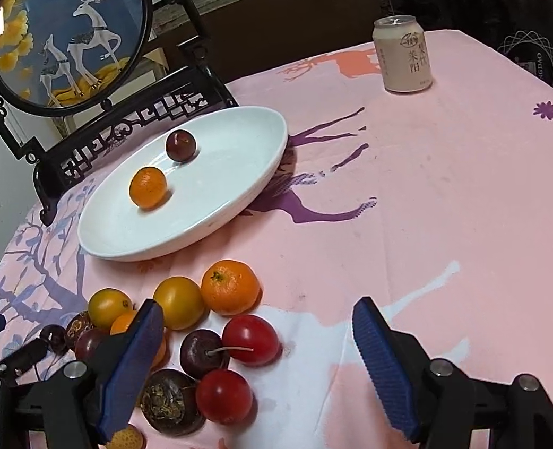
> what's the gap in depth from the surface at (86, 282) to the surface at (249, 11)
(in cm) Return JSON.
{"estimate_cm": 67.4}
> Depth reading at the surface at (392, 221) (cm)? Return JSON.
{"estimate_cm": 22.2}
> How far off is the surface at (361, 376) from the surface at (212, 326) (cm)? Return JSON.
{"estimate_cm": 10.6}
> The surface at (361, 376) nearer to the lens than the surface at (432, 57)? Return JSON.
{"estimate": true}
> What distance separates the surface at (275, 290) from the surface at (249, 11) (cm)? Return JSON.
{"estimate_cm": 109.8}
